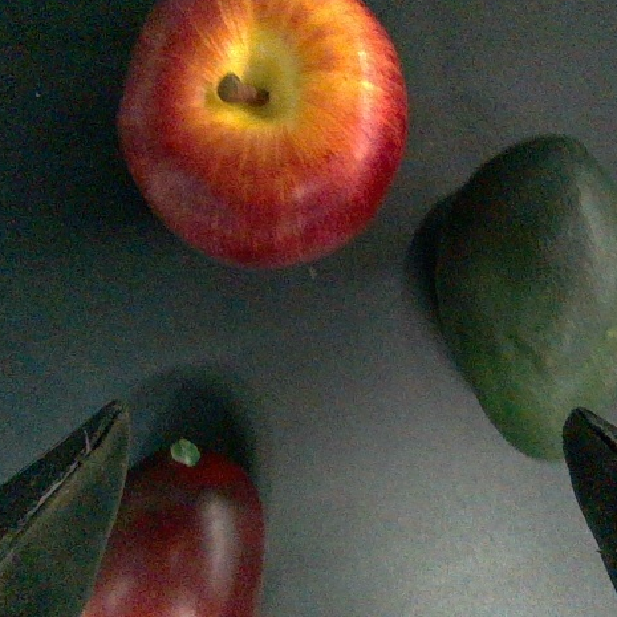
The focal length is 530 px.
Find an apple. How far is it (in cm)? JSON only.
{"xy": [263, 116], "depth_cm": 12.2}
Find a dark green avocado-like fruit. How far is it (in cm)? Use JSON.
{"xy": [539, 275], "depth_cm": 13.9}
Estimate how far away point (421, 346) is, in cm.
18.9
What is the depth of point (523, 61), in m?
0.181
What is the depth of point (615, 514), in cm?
8.5
